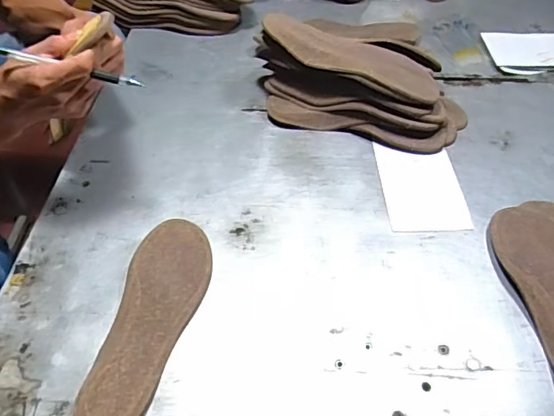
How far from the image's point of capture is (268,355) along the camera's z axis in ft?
1.663

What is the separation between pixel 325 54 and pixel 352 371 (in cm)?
40.5

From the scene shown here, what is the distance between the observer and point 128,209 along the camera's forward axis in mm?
626

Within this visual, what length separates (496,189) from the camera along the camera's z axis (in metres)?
0.634

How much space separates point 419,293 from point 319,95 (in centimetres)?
30.9

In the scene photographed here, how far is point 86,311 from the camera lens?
533 mm

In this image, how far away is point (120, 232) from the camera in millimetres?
604

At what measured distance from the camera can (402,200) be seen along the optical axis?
2.048 feet

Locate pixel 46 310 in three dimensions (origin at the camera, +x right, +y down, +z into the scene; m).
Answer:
(-0.243, 0.108, 0.537)

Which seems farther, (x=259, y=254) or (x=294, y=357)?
(x=259, y=254)

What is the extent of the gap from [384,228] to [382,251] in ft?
0.114

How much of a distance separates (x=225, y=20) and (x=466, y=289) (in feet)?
2.012

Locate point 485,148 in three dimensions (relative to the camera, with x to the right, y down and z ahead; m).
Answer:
(0.300, -0.086, 0.691)

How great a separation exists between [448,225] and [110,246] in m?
0.406

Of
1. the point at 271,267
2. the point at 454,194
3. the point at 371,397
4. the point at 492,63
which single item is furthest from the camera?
the point at 492,63

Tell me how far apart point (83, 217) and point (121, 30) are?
16.96 inches

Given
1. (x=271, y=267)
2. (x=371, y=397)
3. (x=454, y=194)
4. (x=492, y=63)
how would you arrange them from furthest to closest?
(x=492, y=63)
(x=454, y=194)
(x=271, y=267)
(x=371, y=397)

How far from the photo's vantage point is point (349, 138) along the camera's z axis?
696mm

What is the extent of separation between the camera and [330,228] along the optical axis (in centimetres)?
59.3

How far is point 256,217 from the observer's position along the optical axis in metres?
0.610

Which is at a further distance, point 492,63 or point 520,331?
point 492,63

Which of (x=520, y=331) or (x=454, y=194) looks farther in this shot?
(x=454, y=194)

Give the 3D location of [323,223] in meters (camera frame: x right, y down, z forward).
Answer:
(0.057, 0.018, 0.600)
